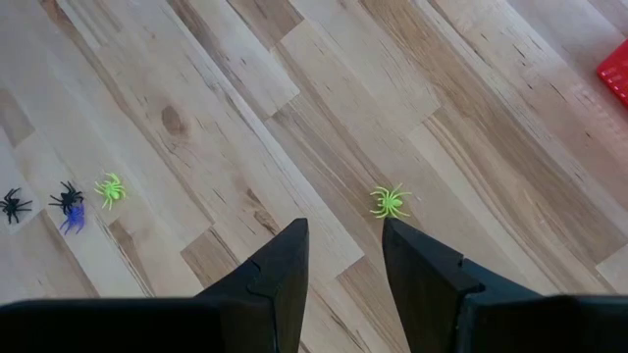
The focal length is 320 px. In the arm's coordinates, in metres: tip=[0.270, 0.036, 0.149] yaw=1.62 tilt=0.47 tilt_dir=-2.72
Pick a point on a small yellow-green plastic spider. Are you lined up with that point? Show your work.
Small yellow-green plastic spider: at (390, 200)
Where the gripper would land: (366, 213)
Offset right in the image: about 0.020 m
Offset up in the image: about 0.011 m
Image right, in the arm's axes = (cos(yaw), sin(yaw)) = (cos(1.62), sin(1.62)) = (-0.049, 0.999)
Image up, in the arm's axes = (-sin(yaw), cos(yaw)) = (-0.999, -0.049)
Move = offset right * image right + offset up * image up = 0.020 * (-0.049, 0.999) + 0.011 * (-0.999, -0.049) = (-0.012, 0.019) m
New position = tip + move = (0.270, 0.036) + (-0.012, 0.019) = (0.258, 0.055) m
Length of the move = sqrt((-0.012)^2 + 0.019^2) = 0.022 m
Lined up (within 0.02 m)? 0.022 >= 0.02, so no
